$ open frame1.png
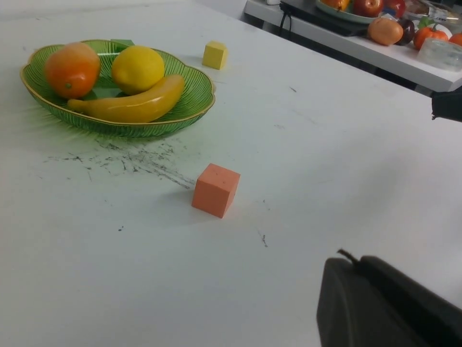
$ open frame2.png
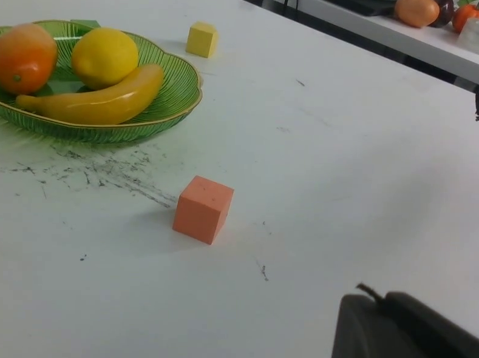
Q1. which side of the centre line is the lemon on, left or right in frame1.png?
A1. left

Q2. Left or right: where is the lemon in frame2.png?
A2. left

